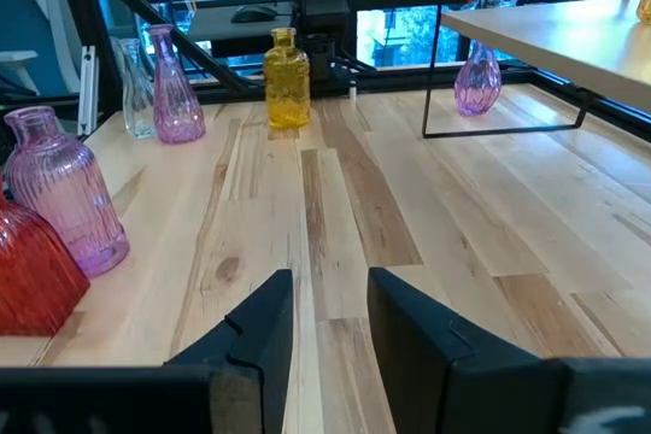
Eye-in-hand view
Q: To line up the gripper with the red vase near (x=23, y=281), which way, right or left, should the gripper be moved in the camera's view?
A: left
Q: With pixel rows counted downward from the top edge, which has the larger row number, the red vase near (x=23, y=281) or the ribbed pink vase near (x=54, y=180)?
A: the red vase
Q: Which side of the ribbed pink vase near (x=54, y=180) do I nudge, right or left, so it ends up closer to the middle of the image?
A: left
